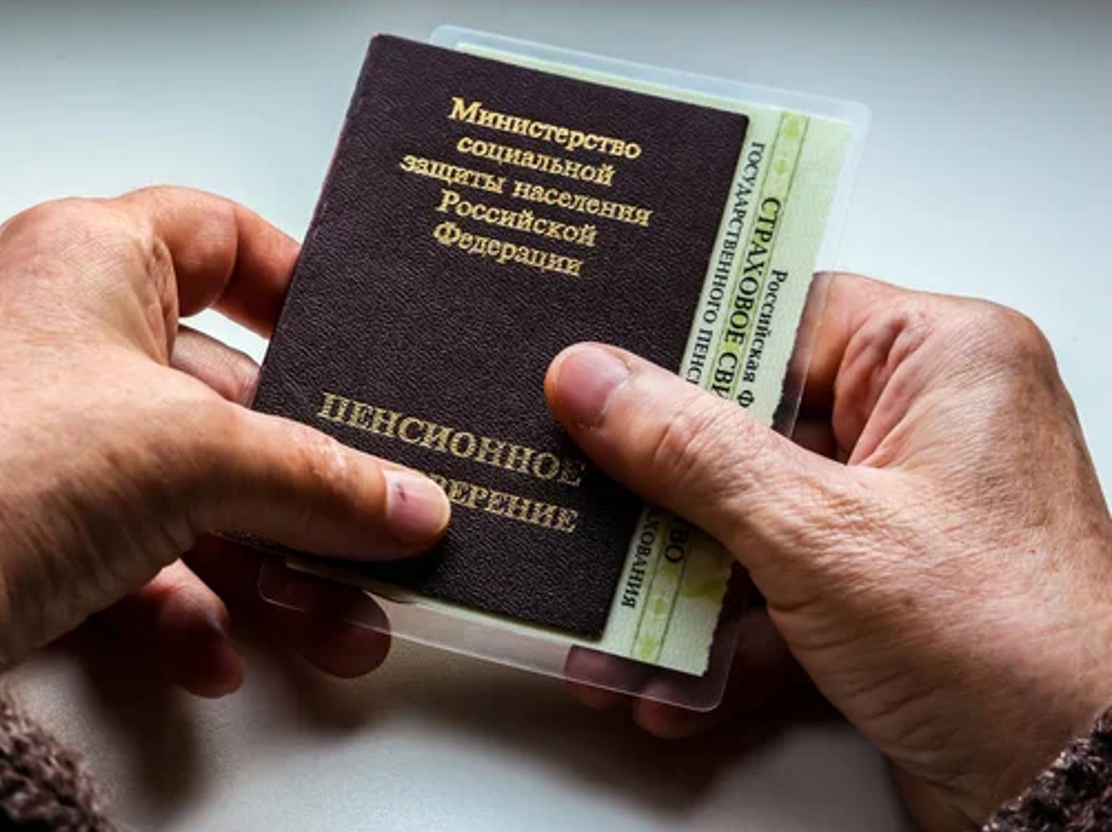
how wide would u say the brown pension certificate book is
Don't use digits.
Seven centimetres
